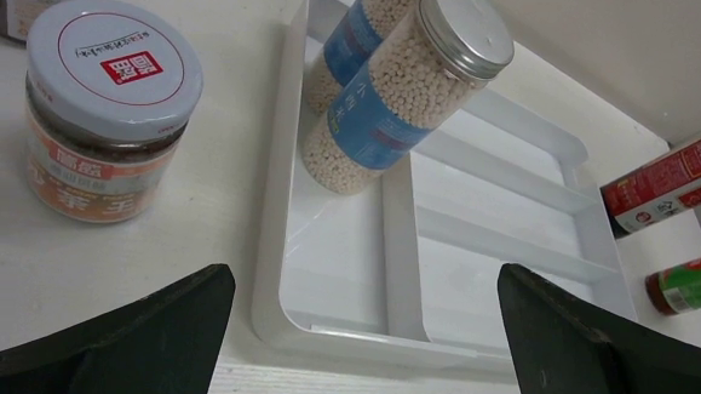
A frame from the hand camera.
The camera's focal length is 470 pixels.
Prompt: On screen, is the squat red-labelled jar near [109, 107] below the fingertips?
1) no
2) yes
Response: 1

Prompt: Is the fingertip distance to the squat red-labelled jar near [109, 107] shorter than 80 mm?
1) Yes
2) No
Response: 2

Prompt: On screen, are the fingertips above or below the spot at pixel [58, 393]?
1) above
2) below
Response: 1

